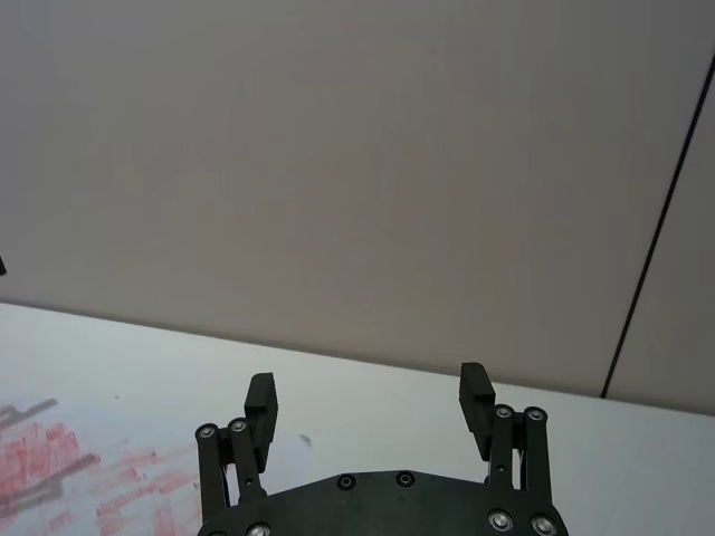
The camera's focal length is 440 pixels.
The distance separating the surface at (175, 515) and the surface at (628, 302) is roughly 43 centimeters.
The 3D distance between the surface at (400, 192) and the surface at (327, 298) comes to 14 centimeters.
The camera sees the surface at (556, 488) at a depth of 35 centimeters.
